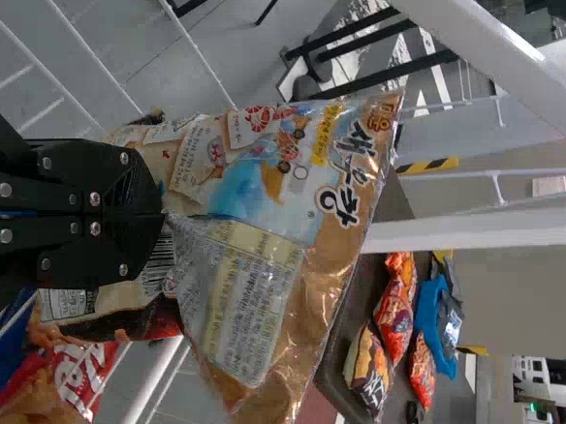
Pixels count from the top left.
From the viewpoint, the spot at pixel (249, 97) is farther than the spot at pixel (365, 351) by approximately 1.07 meters.
As far as I can tell, the spot at pixel (509, 307) is 1.70 meters from the camera.
From the camera's viewpoint, the closer of the spot at pixel (514, 138) and the spot at pixel (512, 203) is the spot at pixel (512, 203).
